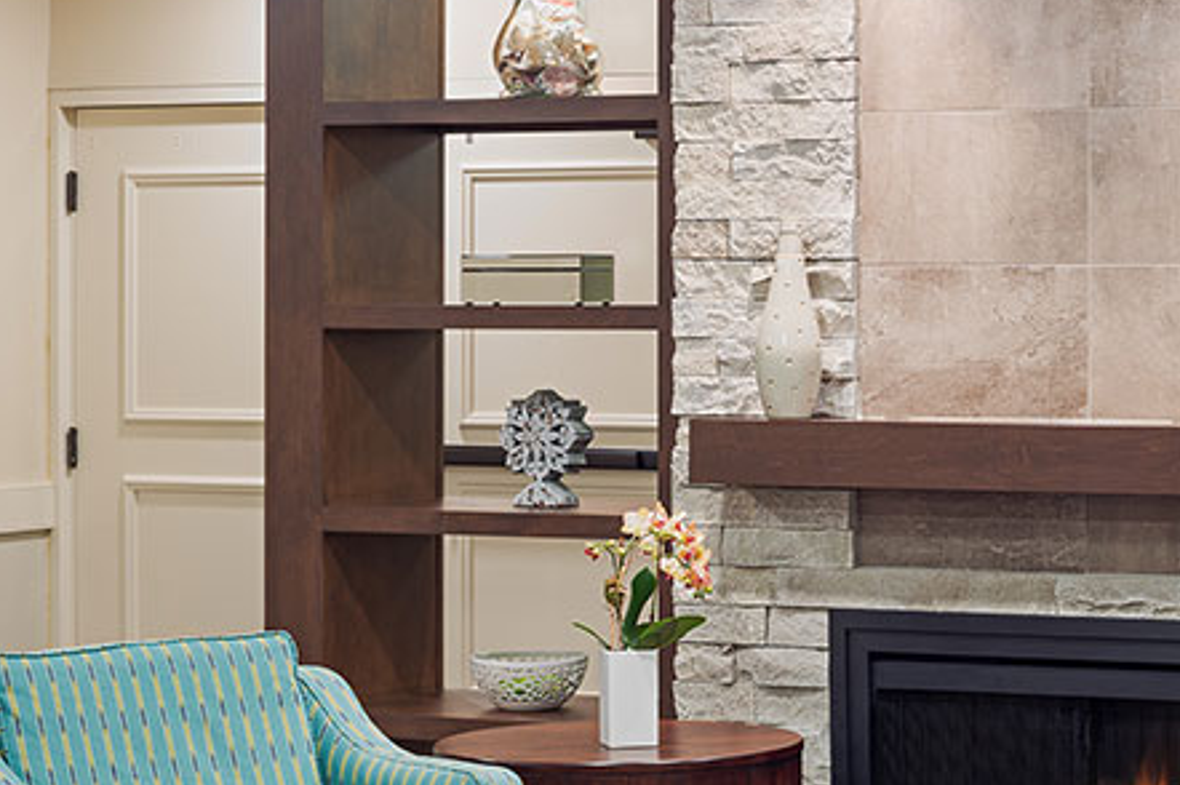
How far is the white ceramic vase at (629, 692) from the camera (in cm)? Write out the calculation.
Opposite edges: (628, 649), (630, 748)
Actual size ≈ 17.5 cm
Size in the image = √((630 - 628)² + (748 - 649)²) = 99 px
Focal length ≈ 3070 px
Distance from the camera = focal length × actual size / size in the image = 3070 × 17.5 / 99 = 542.7 cm
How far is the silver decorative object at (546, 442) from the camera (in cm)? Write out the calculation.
Opposite edges: (546, 389), (546, 511)
Actual size ≈ 25.9 cm
Size in the image = 511 - 389 = 122 px
Distance from the camera = focal length × actual size / size in the image = 3070 × 25.9 / 122 = 651.7 cm
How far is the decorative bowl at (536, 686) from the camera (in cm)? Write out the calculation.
Opposite edges: (471, 671), (589, 671)
Actual size ≈ 23.8 cm
Size in the image = 589 - 471 = 118 px
Distance from the camera = focal length × actual size / size in the image = 3070 × 23.8 / 118 = 619.2 cm
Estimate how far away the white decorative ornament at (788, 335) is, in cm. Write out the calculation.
Opposite edges: (788, 229), (788, 420)
Actual size ≈ 37.3 cm
Size in the image = 420 - 229 = 191 px
Distance from the camera = focal length × actual size / size in the image = 3070 × 37.3 / 191 = 599.5 cm
